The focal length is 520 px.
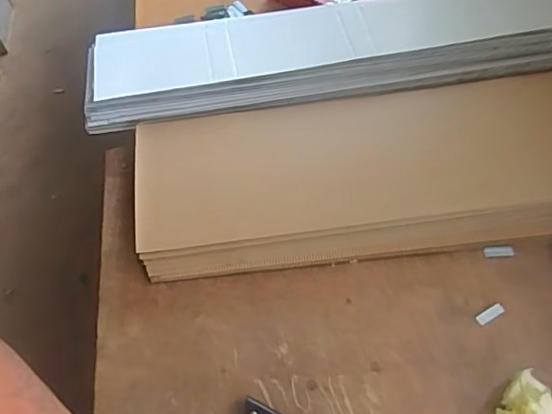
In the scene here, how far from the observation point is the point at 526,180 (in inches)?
25.64

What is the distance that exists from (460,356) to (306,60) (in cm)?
43.4

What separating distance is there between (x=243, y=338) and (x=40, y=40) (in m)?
1.80

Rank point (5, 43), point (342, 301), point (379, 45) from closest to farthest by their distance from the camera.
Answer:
point (342, 301) < point (379, 45) < point (5, 43)

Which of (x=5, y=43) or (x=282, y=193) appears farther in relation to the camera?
(x=5, y=43)

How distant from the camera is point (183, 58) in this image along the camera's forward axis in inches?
29.43

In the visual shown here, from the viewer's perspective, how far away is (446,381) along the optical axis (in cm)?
56.5

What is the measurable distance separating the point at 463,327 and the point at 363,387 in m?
0.14

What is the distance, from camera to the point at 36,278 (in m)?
1.51

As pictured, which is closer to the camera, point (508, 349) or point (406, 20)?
point (508, 349)

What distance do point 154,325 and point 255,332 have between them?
0.396ft

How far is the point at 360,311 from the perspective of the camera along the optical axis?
0.61 metres

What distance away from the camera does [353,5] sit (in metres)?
0.80

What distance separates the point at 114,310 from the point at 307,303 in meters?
0.23

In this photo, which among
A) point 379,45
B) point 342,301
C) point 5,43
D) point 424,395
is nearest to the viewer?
point 424,395

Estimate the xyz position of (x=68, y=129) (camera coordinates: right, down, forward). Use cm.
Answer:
(-67.3, -24.7, 167.2)

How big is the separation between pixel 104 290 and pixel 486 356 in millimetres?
453

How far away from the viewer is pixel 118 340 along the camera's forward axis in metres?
0.59

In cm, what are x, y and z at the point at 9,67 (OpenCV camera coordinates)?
(-95.5, -49.4, 185.4)

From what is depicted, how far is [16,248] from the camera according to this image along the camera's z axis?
1.51 meters

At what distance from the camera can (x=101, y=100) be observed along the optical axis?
0.72m

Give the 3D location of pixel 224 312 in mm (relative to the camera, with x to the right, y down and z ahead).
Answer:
(-63, 127, 611)

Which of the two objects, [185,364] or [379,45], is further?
[379,45]
